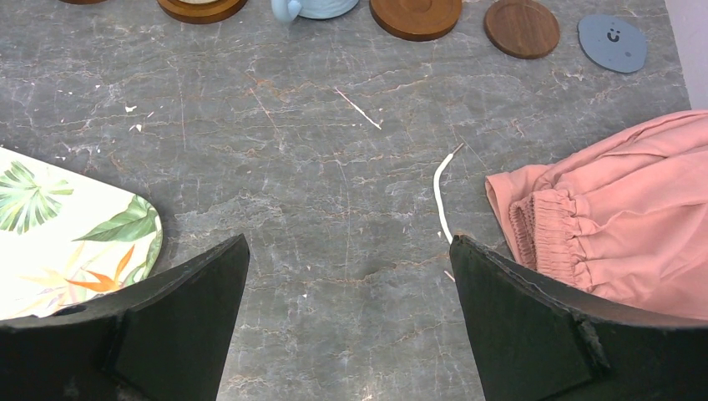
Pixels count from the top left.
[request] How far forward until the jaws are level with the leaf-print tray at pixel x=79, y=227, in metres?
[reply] Roughly 0.099 m ahead of the tips.
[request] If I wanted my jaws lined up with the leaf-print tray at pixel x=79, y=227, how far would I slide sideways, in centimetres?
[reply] Probably 23.7 cm left.
